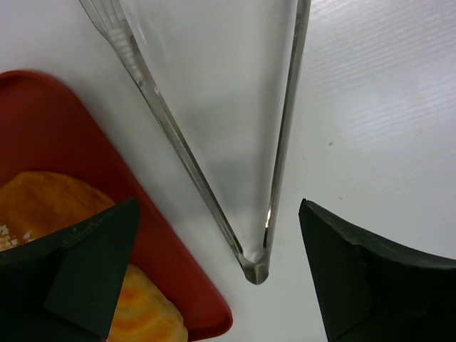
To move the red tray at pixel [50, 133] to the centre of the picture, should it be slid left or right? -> right
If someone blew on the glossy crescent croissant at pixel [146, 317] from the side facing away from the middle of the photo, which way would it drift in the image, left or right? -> right
